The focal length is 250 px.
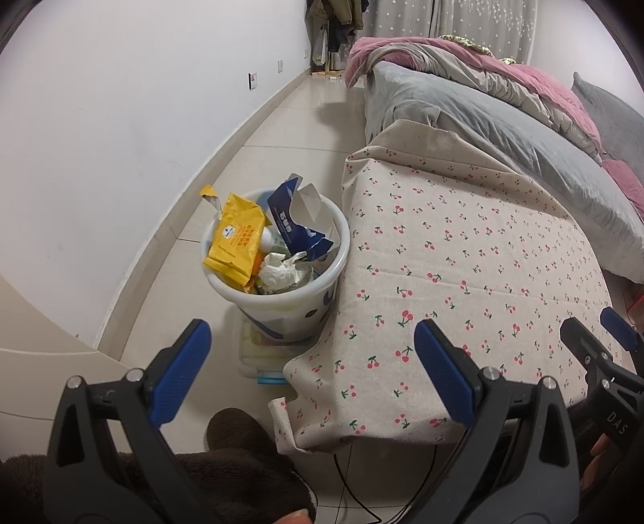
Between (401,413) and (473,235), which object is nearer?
(401,413)

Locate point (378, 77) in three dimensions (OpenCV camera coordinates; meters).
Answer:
(0.225, -0.596, 0.662)

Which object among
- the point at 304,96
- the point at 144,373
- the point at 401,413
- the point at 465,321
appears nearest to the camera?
the point at 144,373

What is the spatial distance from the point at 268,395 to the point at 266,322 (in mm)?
246

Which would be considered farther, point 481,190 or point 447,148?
point 481,190

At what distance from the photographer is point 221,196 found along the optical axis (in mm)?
818

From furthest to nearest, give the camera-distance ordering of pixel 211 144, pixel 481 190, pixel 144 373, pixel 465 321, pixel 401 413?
pixel 211 144, pixel 481 190, pixel 465 321, pixel 401 413, pixel 144 373

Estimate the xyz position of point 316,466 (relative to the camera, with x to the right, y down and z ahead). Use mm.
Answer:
(10, 422, 356)

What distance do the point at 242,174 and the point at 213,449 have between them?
0.885 metres

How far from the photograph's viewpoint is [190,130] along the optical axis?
2.186 feet

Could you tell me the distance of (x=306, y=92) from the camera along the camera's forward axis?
5.398 feet

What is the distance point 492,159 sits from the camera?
1.057 feet

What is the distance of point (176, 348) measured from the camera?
7.7cm

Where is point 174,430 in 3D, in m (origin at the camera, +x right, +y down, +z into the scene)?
(-0.298, 0.381, 0.373)

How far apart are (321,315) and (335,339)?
125 millimetres

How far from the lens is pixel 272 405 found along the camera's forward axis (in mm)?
222

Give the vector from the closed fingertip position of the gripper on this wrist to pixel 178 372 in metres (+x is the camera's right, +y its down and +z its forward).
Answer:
(-0.047, 0.007, -0.059)

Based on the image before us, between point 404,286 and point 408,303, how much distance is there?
0.020 m

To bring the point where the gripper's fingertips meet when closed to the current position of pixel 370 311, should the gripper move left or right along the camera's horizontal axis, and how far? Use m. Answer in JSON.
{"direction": "right", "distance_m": 0.055}

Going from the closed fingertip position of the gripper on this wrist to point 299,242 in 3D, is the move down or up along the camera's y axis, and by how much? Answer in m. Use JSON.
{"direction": "up", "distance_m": 0.049}

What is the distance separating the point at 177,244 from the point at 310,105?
4.199 feet

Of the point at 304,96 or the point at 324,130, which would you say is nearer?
the point at 324,130

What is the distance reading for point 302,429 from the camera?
0.197m

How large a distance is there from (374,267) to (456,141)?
0.265 m

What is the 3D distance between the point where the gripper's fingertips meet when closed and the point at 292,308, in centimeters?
15.3

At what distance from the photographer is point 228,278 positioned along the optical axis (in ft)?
0.883

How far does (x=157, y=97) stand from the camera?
47.1cm
